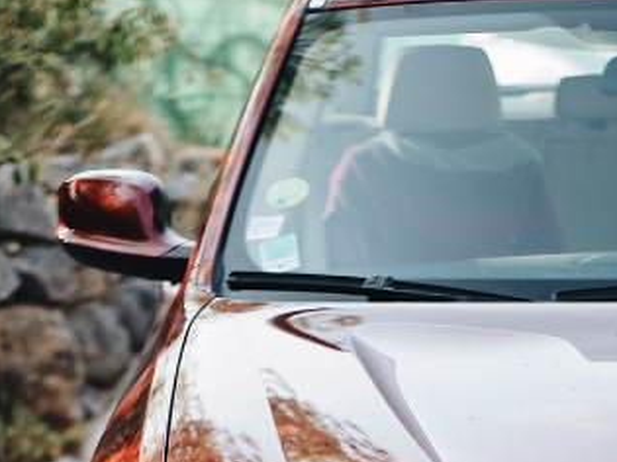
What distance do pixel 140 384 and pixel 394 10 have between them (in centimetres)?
110

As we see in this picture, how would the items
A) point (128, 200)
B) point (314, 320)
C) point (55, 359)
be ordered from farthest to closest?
point (55, 359), point (128, 200), point (314, 320)

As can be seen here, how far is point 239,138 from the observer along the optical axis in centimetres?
292

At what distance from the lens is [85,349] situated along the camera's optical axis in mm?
7523

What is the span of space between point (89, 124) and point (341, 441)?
6.31 m

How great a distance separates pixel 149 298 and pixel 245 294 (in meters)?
5.50

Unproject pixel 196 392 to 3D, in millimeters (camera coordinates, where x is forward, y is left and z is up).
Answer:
(2186, 173, -251)

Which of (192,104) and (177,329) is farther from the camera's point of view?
(192,104)

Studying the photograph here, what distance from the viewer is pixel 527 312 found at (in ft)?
7.88

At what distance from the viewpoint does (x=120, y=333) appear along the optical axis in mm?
7741

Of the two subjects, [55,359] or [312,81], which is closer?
[312,81]

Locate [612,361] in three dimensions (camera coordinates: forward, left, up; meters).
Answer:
(2.19, -0.47, -0.20)

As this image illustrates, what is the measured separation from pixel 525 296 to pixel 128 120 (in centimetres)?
622

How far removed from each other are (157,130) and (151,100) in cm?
28

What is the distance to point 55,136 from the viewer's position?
7.85 meters

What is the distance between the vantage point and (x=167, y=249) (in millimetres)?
2967

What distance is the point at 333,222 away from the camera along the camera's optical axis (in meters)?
2.81

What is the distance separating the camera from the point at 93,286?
7603 millimetres

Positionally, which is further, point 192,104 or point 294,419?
point 192,104

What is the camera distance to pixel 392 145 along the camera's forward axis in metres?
2.99

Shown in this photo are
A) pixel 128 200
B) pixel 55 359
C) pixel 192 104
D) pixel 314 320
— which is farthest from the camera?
pixel 192 104

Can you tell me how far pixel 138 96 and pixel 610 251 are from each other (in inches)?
251

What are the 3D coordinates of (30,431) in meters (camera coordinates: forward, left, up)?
(7.01, 1.38, -1.00)
